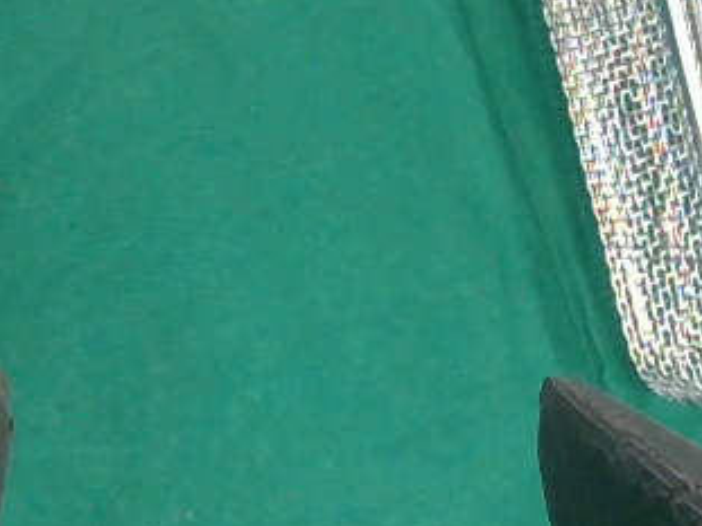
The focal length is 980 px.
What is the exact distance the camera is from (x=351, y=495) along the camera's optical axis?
0.341m

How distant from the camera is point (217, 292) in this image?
1.030 feet

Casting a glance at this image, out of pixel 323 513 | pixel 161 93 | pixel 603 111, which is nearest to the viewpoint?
pixel 161 93

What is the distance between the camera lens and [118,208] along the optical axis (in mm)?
296

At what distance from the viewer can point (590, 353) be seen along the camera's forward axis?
15.98 inches

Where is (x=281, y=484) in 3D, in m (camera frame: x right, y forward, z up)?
(-0.024, 0.326, -0.074)

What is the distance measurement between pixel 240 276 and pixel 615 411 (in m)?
0.208

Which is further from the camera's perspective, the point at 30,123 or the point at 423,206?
the point at 423,206

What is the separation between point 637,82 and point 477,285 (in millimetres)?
92

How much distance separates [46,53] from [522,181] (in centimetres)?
19.0

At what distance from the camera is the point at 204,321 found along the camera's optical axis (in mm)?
311

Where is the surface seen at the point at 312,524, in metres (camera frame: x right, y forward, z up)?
(-0.014, 0.332, -0.090)

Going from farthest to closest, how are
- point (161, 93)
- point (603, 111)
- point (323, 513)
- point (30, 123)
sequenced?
point (603, 111) > point (323, 513) > point (161, 93) > point (30, 123)

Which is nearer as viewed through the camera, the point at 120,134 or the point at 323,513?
the point at 120,134

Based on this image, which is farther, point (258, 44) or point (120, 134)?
point (258, 44)

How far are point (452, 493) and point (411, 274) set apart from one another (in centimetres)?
8.4

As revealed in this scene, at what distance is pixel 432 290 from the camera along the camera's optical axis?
14.24 inches

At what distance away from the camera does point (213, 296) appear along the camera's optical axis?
31.3 centimetres

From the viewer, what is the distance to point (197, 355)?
31.0cm

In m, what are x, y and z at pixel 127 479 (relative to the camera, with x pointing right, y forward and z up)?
(-0.069, 0.296, -0.067)

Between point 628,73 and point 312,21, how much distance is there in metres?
0.112

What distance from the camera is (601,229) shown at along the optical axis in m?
0.394

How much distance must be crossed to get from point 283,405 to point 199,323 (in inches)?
1.64
